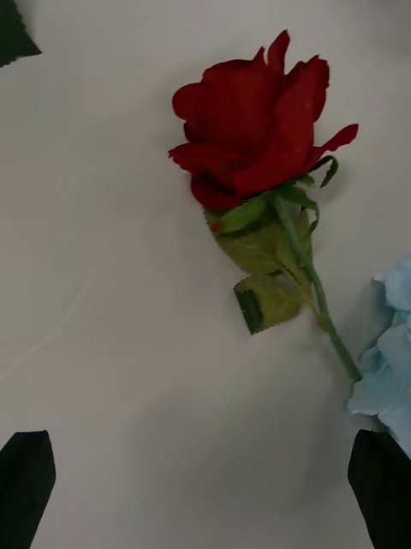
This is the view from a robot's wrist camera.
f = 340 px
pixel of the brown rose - No brown rose visible
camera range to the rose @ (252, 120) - 14.8 cm
